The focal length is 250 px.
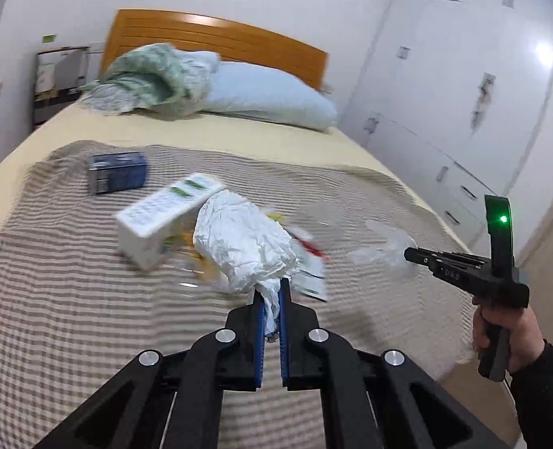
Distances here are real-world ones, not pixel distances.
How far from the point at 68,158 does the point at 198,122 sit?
2.170ft

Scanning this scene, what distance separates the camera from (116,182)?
0.42 m

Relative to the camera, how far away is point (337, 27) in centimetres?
163.2

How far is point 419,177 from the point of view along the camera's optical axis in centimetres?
154.1

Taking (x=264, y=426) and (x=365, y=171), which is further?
(x=365, y=171)

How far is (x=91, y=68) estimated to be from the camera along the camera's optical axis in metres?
1.11

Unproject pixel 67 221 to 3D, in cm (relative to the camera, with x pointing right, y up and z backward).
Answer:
(-36.9, 0.7, -32.5)

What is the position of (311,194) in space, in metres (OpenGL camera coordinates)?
(0.103, 0.087, -0.717)

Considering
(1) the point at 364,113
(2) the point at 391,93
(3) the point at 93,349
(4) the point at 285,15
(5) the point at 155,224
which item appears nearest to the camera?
(3) the point at 93,349

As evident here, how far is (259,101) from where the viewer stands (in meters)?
1.17

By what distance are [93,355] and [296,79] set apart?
5.303ft

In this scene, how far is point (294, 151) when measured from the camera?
999mm

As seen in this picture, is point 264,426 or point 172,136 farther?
point 172,136

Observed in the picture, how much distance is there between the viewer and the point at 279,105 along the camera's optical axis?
122.5 centimetres

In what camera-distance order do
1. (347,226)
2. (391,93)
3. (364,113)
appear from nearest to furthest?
1. (347,226)
2. (391,93)
3. (364,113)

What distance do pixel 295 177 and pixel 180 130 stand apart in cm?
47.9

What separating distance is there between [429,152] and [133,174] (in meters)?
1.74

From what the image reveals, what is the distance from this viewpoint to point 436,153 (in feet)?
4.57

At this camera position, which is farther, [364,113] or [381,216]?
[364,113]

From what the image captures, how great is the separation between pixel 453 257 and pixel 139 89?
3.670 ft

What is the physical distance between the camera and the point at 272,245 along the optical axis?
0.14 m

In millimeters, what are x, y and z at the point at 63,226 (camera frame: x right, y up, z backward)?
(-368, -3, -313)

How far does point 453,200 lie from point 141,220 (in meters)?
1.66
